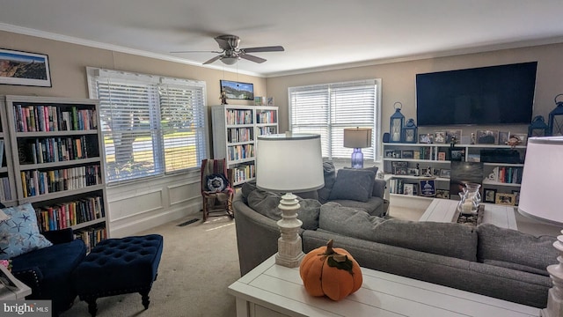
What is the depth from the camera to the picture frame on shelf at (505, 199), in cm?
406.2
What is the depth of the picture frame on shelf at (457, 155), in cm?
427.0
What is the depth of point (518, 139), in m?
3.99
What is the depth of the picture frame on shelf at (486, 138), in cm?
421.5
